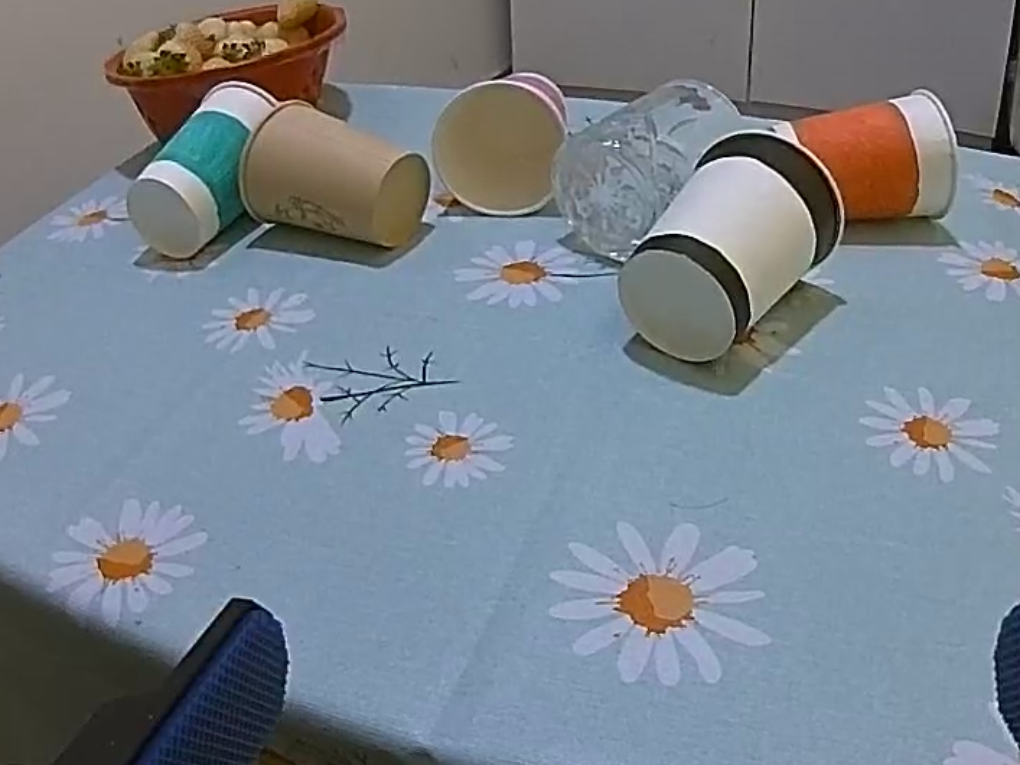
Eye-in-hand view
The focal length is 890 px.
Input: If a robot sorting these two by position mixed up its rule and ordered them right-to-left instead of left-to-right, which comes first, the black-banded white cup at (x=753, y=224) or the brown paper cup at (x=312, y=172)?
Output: the black-banded white cup
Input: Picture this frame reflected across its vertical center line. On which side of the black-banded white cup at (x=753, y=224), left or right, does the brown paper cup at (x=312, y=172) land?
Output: right
